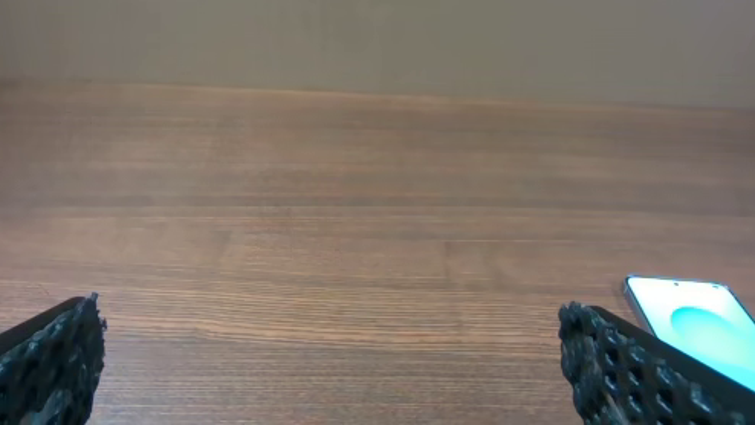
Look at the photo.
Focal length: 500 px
For alignment with the phone, what lateral step should the arm take? Measure in cm. -> 23.0 cm to the right
Is the gripper going to be short of the phone even after moving 20 cm in the direction it points? Answer yes or no. -> No
